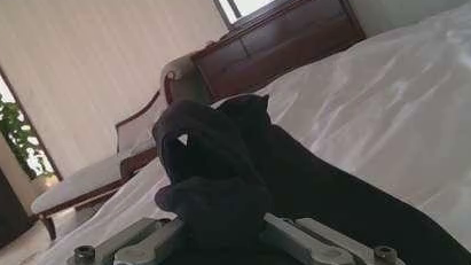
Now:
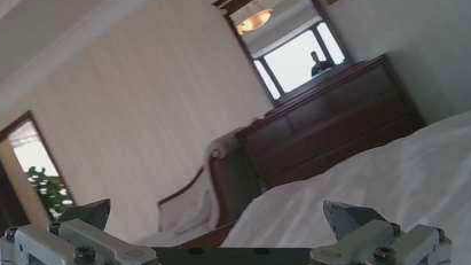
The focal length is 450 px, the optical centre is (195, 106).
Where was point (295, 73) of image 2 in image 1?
[251, 0]
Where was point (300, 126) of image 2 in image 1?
[254, 50]
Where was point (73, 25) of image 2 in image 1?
out of view
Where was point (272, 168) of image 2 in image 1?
[225, 90]
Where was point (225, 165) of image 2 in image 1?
[180, 87]
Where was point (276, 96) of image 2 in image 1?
[232, 21]
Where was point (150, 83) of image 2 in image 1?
[106, 6]
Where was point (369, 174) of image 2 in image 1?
[305, 82]
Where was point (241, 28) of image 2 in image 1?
out of view
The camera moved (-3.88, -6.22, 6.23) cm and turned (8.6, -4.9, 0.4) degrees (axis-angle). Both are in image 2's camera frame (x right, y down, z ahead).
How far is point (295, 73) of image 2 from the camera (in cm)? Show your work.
In image 1: (251, 0)
Lens distortion: small
Without the rotation = (251, 0) rotated by (-8.6, 4.9, -0.4) degrees = (288, 68)
Parallax in x = 288 - 295 = -7 px, too small to triangulate
Estimated depth: about 343.9 cm
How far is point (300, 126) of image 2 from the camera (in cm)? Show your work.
In image 1: (254, 50)
Lens distortion: small
Without the rotation = (254, 50) rotated by (-8.6, 4.9, -0.4) degrees = (293, 117)
Parallax in y = 117 - 126 = -9 px, too small to triangulate
Estimated depth: about 303.2 cm
